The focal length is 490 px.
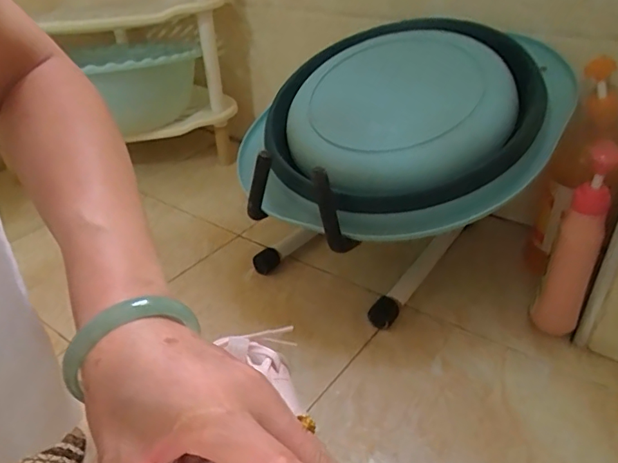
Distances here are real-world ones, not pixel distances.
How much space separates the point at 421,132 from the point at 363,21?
0.349 metres

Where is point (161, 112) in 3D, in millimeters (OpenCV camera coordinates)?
(-286, -231, 963)

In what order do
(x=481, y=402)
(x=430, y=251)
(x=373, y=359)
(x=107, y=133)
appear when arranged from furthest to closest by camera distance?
(x=430, y=251), (x=373, y=359), (x=481, y=402), (x=107, y=133)

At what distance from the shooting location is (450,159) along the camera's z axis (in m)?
0.522

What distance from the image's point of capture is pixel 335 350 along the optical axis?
1.896 ft

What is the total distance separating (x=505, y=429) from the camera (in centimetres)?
48.1

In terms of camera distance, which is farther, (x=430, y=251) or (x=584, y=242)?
(x=430, y=251)

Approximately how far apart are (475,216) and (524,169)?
0.069m

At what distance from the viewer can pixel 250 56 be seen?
99.8cm

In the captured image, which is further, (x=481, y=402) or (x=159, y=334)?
(x=481, y=402)

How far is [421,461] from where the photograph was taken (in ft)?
1.512

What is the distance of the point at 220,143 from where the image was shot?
40.11 inches

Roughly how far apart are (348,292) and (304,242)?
4.97 inches

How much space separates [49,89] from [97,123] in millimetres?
34

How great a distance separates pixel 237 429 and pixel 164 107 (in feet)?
2.875

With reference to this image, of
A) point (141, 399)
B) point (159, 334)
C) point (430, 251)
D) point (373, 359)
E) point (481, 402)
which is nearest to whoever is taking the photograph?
point (141, 399)

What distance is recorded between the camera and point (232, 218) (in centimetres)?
84.0

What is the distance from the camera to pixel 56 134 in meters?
0.292

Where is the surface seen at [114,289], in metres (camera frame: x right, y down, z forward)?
(-0.097, 0.029, 0.242)

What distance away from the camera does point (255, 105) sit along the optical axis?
103.9 centimetres

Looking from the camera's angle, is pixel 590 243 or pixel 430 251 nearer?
pixel 590 243

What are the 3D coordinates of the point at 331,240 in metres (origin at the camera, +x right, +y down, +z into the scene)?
(0.026, 0.010, 0.546)

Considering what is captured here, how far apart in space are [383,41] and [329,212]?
29.2cm
